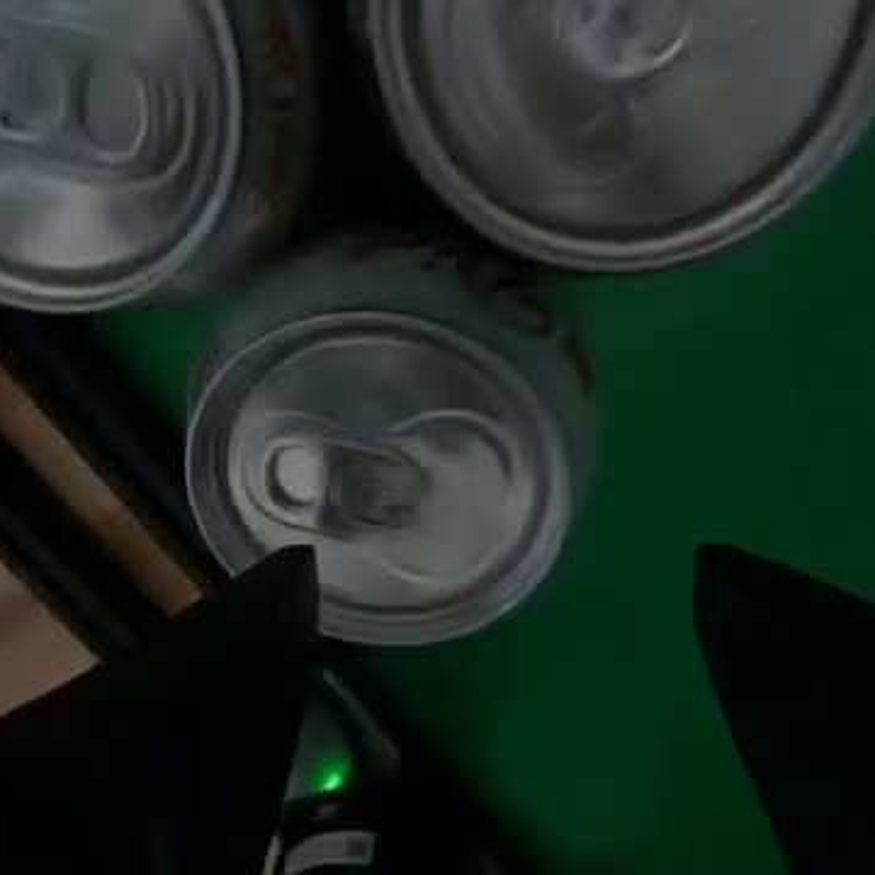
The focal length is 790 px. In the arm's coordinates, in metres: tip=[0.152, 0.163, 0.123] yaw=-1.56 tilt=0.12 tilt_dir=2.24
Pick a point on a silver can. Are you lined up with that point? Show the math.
Silver can: pixel (390, 424)
Where the gripper would land: (499, 565)
Error right in the image: about -0.015 m
Error up in the image: about 0.023 m
Image right, in the arm's axes = (cos(yaw), sin(yaw)) = (cos(-1.56), sin(-1.56)) = (0.011, -1.000)
Image up, in the arm's axes = (-sin(yaw), cos(yaw)) = (1.000, 0.011)
Move = error right * image right + error up * image up = -0.015 * (0.011, -1.000) + 0.023 * (1.000, 0.011) = (0.023, 0.015) m
New position = tip + move = (0.152, 0.163) + (0.023, 0.015) = (0.175, 0.178) m
Length of the move = sqrt(0.023^2 + 0.015^2) = 0.027 m
Lined up (within 0.02 m)? 0.027 >= 0.02, so no
